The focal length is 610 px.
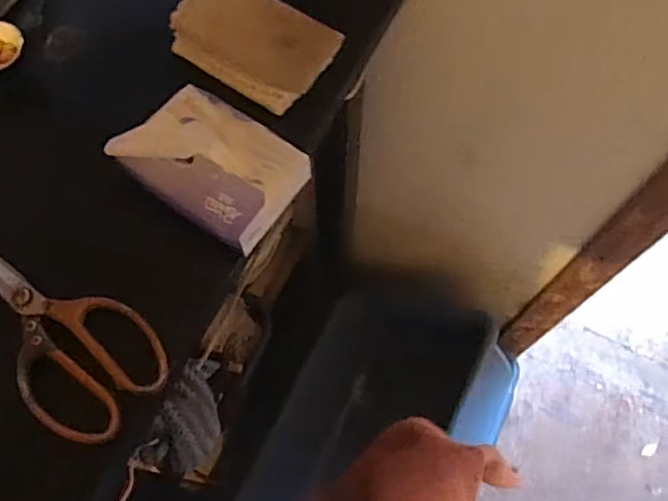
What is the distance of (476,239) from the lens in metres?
1.127

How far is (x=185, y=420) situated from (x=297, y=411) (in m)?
0.614

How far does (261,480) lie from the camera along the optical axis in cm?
118.1

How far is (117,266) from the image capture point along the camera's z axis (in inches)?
24.91

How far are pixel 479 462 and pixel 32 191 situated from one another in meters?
0.473

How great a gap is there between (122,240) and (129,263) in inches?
0.98

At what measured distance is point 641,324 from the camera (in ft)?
5.503

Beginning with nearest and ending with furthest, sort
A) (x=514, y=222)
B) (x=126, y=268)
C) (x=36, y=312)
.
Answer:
(x=36, y=312) < (x=126, y=268) < (x=514, y=222)

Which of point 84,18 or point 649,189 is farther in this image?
point 649,189

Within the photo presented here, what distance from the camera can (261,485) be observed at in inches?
46.47

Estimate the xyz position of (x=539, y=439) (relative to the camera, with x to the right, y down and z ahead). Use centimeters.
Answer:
(46.6, 42.9, 140.7)

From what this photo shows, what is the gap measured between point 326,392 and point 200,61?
0.842m

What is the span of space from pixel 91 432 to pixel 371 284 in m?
0.847

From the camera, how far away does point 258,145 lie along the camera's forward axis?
0.501m

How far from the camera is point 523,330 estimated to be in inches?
45.97

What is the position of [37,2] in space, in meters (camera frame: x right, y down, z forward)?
(-0.294, -0.246, 0.597)

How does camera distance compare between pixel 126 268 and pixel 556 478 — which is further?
pixel 556 478

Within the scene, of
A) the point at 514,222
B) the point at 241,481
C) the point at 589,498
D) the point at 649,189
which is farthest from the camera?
the point at 589,498

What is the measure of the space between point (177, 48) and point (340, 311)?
2.501 feet

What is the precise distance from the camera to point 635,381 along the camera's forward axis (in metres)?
1.527

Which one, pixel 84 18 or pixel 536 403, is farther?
pixel 536 403

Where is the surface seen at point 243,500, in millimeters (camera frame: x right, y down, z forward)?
(-173, 477, 1164)

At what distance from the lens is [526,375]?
1472mm
